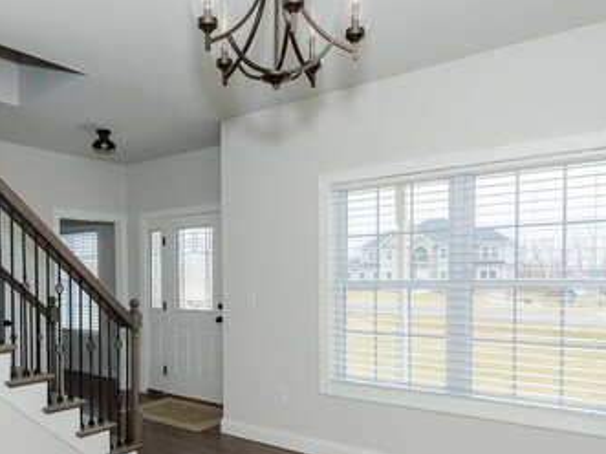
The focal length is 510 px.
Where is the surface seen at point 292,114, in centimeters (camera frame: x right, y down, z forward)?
(-11, -82, 400)

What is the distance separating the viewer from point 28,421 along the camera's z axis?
2574 millimetres

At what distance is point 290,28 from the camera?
170cm

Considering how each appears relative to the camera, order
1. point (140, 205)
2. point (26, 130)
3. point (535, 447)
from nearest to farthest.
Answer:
point (535, 447)
point (26, 130)
point (140, 205)

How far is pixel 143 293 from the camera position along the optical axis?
5678 mm

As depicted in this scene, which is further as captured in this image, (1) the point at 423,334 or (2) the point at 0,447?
(1) the point at 423,334

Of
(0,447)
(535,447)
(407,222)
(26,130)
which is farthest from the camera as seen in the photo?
(26,130)

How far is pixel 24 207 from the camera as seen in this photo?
2.66 meters

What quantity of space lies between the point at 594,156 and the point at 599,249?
50 cm

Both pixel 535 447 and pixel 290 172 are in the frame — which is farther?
pixel 290 172

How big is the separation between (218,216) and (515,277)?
2.90 metres

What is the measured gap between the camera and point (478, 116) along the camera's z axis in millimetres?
3316

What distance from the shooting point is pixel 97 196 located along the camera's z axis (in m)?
5.57

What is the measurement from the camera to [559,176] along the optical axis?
314 centimetres

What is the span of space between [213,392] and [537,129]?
367cm

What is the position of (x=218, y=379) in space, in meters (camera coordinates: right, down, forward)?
(-0.87, 1.57, 5.04)

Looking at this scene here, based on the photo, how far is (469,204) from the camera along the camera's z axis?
3370 millimetres

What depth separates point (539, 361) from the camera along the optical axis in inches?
122

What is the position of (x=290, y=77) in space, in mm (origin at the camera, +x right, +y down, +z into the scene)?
(-56, -482, 1781)

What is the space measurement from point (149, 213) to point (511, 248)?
3.84 metres

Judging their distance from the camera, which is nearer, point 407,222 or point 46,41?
point 46,41

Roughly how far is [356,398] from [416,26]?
7.58 feet

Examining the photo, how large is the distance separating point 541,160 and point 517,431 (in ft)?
5.06
